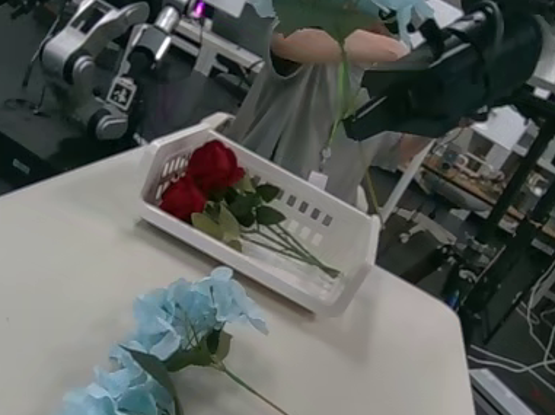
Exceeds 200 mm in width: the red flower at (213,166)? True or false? False
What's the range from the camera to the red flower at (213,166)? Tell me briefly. Looks like 891 mm.
